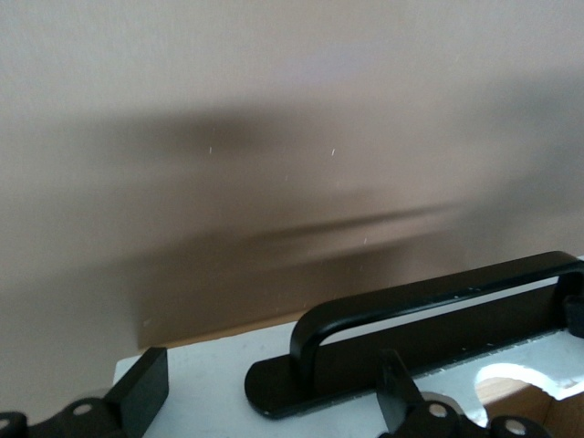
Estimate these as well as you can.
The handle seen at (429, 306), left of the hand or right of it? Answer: right
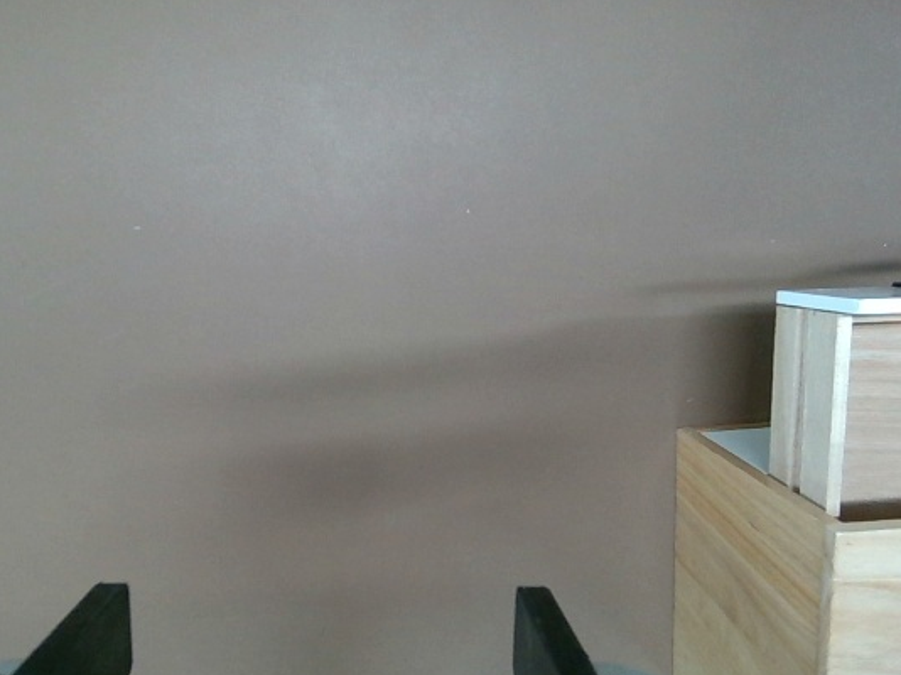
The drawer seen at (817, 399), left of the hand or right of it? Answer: right
